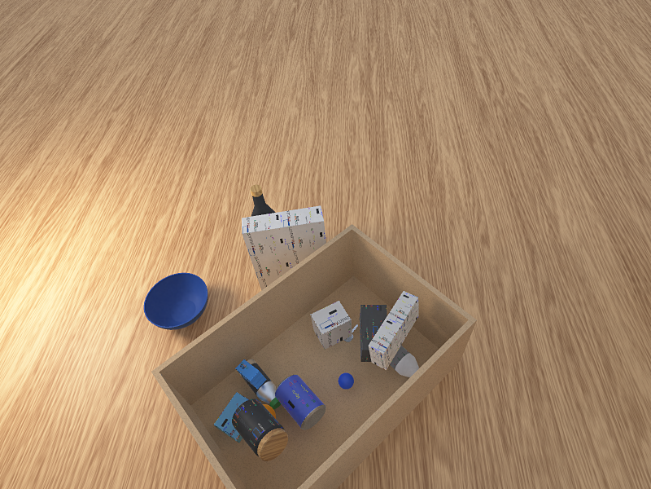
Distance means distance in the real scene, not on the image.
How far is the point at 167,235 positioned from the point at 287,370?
666mm

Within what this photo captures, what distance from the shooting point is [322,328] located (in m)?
1.107

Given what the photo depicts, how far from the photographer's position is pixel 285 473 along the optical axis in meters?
0.987

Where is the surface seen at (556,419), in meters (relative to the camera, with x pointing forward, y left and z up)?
(1.020, -0.546, -0.413)

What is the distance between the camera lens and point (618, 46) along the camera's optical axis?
2021 millimetres

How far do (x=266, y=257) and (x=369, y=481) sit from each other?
23.53 inches

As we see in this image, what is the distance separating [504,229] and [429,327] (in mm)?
484

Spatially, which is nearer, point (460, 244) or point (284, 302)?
point (284, 302)

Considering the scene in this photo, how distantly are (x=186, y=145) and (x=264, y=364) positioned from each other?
1.050 m

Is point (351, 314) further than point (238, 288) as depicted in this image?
No

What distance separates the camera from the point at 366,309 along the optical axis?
1.082 m

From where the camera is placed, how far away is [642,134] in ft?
5.330

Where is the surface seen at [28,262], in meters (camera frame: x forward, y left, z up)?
(1.446, 0.994, -0.061)

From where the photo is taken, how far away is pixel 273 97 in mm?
1964

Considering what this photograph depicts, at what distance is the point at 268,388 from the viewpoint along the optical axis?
3.495ft

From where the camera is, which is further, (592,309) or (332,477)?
(592,309)

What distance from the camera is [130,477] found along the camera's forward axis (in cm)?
100.8
